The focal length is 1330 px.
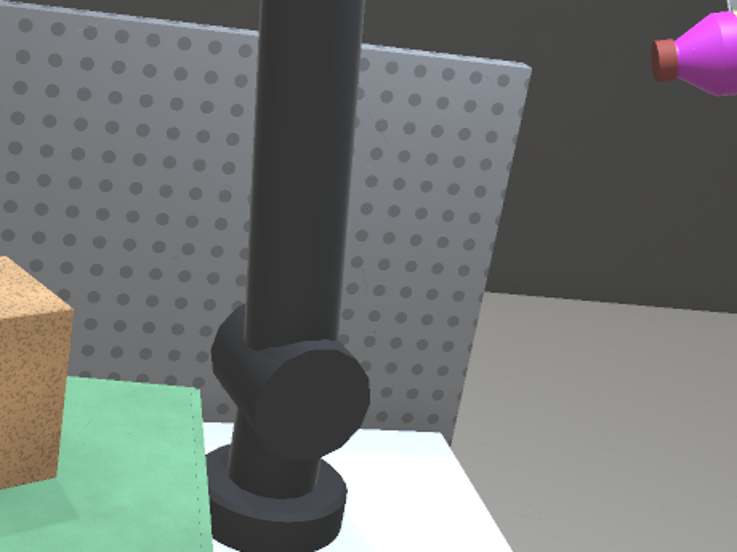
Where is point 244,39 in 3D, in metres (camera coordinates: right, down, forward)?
(-0.091, -0.175, 0.977)

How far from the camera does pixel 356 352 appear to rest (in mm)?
1096

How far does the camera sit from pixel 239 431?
921 mm

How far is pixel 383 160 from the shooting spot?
1.039m

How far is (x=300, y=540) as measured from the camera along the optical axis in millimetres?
913

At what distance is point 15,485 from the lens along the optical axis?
633mm

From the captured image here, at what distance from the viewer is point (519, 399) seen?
2964mm

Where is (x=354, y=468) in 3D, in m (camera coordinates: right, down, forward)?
(-0.011, 0.152, 1.058)

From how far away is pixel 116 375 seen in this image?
1052mm

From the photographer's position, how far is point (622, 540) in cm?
245.2

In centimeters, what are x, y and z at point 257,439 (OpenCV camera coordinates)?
(-7.6, 11.2, 91.0)

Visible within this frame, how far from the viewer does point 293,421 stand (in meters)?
0.885
